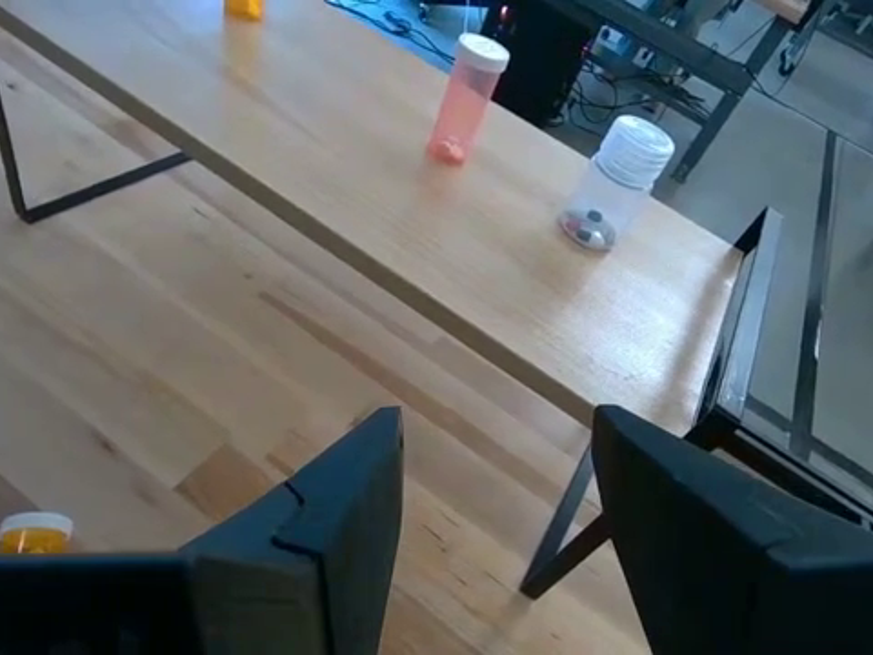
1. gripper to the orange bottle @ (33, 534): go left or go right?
left
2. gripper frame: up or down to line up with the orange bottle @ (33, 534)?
down
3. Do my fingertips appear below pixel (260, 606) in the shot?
no
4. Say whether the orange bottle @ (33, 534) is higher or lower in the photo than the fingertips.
lower
